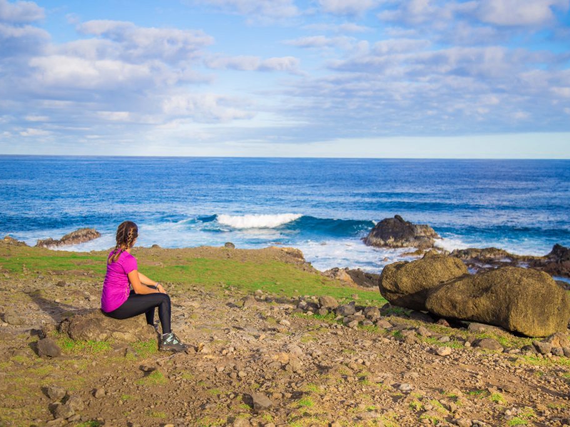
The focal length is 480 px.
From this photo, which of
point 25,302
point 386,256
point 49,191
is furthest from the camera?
point 49,191

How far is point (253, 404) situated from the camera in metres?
6.62

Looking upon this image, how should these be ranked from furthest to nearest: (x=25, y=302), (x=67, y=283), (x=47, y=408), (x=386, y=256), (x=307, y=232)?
(x=307, y=232) → (x=386, y=256) → (x=67, y=283) → (x=25, y=302) → (x=47, y=408)

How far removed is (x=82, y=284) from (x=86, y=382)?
747 cm

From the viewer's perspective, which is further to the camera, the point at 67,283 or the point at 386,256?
the point at 386,256

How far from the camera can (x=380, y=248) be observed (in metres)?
38.8

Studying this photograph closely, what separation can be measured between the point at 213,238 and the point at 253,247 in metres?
5.76

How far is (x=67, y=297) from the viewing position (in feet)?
39.1

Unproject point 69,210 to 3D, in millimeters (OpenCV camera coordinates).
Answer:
(-26090, -295, 58172)

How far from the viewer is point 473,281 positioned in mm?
10791

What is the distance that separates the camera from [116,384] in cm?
711

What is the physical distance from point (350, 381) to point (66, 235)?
3668 centimetres

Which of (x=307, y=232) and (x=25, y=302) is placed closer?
(x=25, y=302)

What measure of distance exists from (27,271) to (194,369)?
10.7 meters

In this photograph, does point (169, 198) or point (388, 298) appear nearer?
point (388, 298)

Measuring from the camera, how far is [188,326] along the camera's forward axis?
10.00m

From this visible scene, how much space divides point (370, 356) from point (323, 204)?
6125 centimetres

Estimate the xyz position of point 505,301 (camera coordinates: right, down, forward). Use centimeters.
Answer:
(469, 188, 1025)

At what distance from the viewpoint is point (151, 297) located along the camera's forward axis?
27.0ft

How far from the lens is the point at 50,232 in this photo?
1760 inches

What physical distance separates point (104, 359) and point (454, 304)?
7.30m

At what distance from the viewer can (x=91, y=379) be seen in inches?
284

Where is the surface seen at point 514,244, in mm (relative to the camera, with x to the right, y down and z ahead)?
(19834, 2715, 41699)
